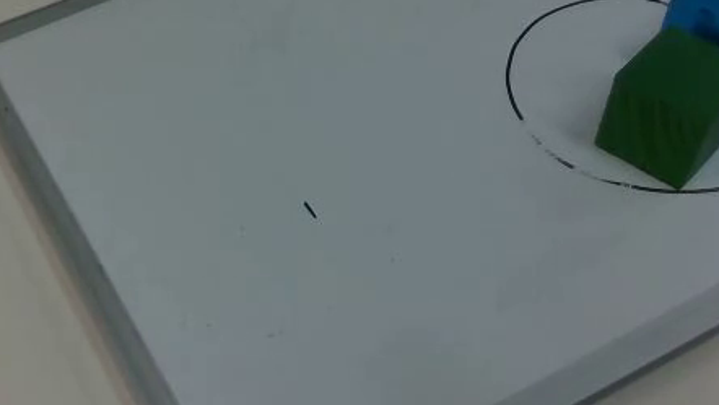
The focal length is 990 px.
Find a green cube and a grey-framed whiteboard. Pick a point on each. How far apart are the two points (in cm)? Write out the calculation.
Green cube: pixel (677, 98), depth: about 46.5 cm
Grey-framed whiteboard: pixel (334, 248), depth: about 48.8 cm
Offset across the image: about 17.1 cm
Depth offset = 48.8 - 46.5 = 2.3 cm
Straight-line distance = sqrt(offset across the image^2 + depth offset^2) = sqrt(17.1^2 + 2.3^2) = 17.3 cm
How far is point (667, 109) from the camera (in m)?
0.468
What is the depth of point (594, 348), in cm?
44.1
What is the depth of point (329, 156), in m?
0.527
